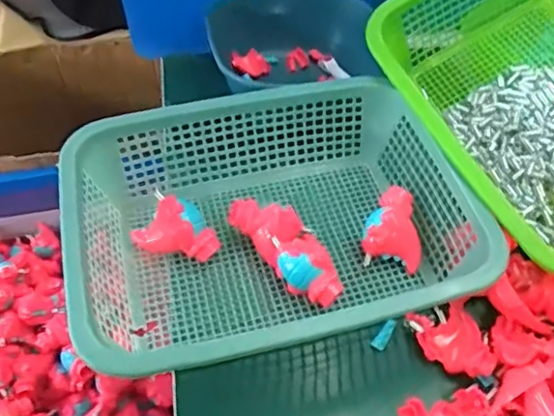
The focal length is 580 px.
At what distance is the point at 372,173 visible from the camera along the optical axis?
637 mm

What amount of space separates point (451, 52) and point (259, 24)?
25.2cm

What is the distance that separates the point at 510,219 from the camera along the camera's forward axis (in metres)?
0.542

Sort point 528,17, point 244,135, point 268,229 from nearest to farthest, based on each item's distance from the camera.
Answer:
point 268,229
point 244,135
point 528,17

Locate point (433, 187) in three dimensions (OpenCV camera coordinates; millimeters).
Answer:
(154, -20, 566)

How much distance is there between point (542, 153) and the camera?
1.898 feet

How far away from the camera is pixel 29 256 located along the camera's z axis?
1.068 m

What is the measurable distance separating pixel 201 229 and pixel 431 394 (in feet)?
0.817

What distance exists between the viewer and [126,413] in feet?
2.893

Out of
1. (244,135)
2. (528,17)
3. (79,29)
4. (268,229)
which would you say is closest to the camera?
(268,229)

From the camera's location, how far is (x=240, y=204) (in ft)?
1.794

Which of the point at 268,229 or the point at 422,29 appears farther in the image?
the point at 422,29

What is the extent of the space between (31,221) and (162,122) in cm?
64.8

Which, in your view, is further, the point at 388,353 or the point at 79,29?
the point at 79,29

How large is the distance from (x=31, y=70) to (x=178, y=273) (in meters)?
0.929

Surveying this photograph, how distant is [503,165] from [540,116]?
0.072 m

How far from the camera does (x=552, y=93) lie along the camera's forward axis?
0.604 m

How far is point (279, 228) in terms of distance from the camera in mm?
547

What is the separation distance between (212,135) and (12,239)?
0.690 metres

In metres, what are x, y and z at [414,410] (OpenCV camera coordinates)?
(0.108, 0.160, 0.453)

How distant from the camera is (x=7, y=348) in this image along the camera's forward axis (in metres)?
0.887

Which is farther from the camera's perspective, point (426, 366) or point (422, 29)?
point (422, 29)

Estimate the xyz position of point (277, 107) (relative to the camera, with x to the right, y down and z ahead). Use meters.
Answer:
(0.000, -0.101, 0.587)
